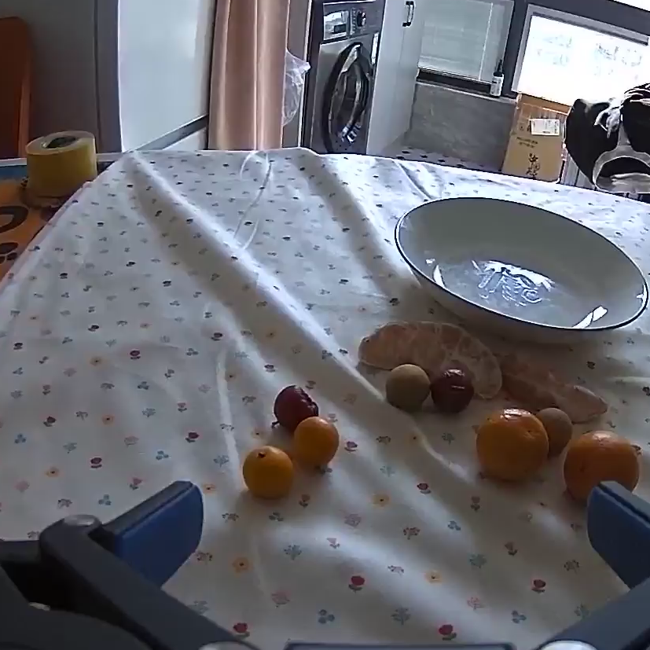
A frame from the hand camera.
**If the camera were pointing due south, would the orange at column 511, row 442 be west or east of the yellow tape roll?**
west

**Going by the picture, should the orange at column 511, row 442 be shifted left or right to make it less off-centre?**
left

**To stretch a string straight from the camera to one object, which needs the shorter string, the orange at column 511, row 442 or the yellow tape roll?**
the orange

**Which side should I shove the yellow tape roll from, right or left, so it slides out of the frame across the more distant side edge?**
left

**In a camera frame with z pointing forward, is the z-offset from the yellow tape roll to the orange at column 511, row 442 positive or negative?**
negative

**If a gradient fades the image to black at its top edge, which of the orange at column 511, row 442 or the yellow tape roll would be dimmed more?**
the yellow tape roll

